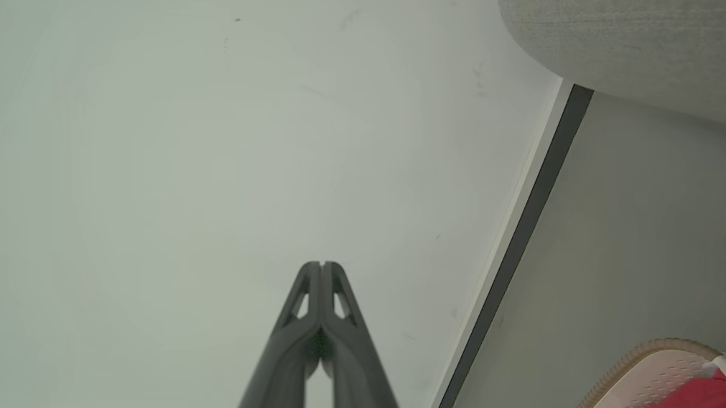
<question>Checking: how far is the spot at pixel <538, 273> from my camera right now? Measure in inches.</question>
<answer>~28.5 inches</answer>
<question>Compute the depth of the spot at pixel <695, 365> in camera coordinates. Measure in inches.</question>
<answer>~14.2 inches</answer>
<question>So which is further, the spot at pixel <338, 156> or the spot at pixel <710, 331>?</question>
<answer>the spot at pixel <338, 156></answer>
